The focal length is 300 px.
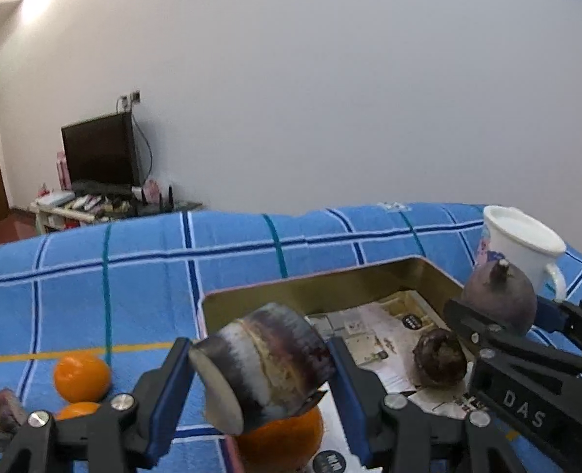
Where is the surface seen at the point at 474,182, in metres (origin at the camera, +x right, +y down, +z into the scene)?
(0.725, -0.230, 1.004)

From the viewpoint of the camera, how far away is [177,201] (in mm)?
1555

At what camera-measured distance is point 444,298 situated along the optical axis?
23.6cm

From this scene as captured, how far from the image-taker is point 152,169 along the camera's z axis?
1571 mm

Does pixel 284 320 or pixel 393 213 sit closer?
pixel 284 320

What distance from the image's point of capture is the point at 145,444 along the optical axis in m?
0.06

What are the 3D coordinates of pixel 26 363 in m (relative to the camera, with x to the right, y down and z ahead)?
(-0.219, 0.100, 0.157)

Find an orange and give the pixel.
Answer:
[287,443]

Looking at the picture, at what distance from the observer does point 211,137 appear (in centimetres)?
136.6

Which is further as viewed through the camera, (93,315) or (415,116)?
(415,116)

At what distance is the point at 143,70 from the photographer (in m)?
1.35

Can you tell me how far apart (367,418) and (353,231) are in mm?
234

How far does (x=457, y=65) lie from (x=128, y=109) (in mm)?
1660

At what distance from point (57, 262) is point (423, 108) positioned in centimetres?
117.9

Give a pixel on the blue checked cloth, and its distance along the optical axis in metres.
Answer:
(72, 287), 0.209 metres

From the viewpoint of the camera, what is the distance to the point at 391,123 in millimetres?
1058

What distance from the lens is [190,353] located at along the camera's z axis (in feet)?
0.31

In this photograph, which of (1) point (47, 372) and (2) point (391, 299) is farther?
(2) point (391, 299)

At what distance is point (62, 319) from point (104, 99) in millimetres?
1930
